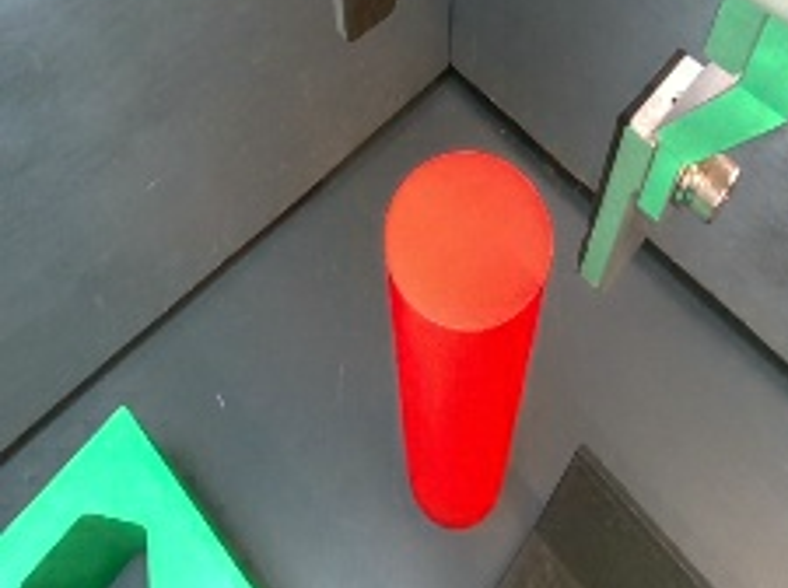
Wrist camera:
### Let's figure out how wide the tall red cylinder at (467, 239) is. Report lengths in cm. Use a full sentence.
The estimated width of the tall red cylinder at (467, 239) is 4.1 centimetres.

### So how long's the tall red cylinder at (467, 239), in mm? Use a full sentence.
At its longest, the tall red cylinder at (467, 239) measures roughly 144 millimetres.

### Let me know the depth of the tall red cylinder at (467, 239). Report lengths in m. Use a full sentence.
Measured from the camera, the tall red cylinder at (467, 239) is 0.162 metres away.

